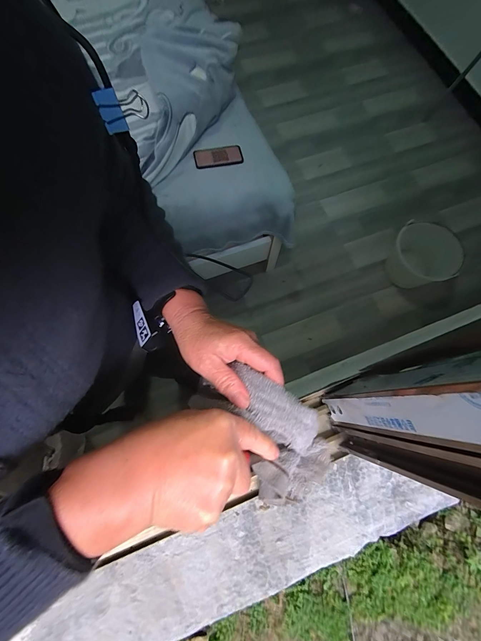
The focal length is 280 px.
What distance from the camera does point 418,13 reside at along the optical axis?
6.129ft

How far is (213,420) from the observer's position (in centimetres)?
22.2

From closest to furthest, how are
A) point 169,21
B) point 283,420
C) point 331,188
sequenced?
point 283,420
point 169,21
point 331,188

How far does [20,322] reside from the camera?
0.181m

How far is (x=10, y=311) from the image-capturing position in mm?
175

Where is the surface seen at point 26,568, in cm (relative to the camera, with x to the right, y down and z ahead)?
(-11.8, 13.7, 15.6)

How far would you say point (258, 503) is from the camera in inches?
11.99

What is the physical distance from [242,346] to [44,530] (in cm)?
18.5

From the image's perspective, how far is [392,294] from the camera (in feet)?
4.655

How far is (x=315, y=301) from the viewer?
1.396 metres

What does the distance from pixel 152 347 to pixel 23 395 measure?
150mm

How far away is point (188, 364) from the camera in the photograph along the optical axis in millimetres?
286

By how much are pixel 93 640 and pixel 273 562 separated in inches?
7.25

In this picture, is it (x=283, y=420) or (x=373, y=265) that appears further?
(x=373, y=265)

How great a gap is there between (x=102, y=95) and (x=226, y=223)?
0.793 meters

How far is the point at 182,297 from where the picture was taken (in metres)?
0.312

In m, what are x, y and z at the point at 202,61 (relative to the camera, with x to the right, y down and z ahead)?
(-0.123, -0.832, 0.910)

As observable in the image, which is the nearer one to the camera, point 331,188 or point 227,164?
point 227,164

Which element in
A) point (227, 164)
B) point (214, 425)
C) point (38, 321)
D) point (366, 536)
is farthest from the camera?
point (227, 164)

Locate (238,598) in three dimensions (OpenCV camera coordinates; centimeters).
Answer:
(-0.2, 27.6, 28.2)

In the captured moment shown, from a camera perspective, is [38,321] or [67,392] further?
[67,392]

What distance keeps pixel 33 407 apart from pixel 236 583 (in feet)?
0.857

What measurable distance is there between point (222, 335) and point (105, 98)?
20.1 cm
